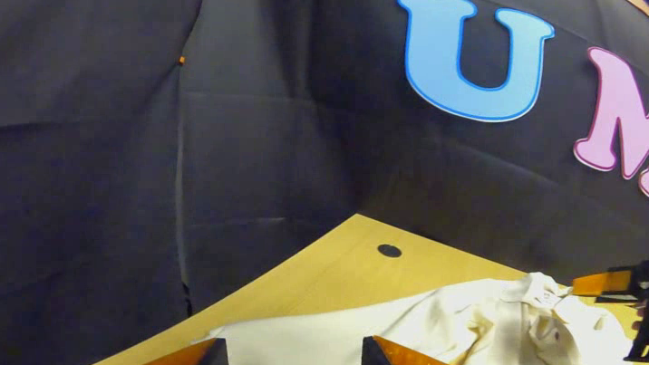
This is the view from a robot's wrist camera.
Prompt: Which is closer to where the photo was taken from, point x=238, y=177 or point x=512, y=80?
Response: point x=512, y=80

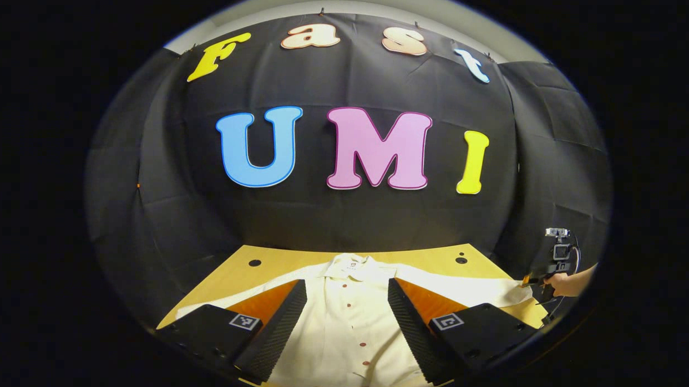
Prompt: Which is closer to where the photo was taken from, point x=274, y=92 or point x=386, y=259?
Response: point x=274, y=92

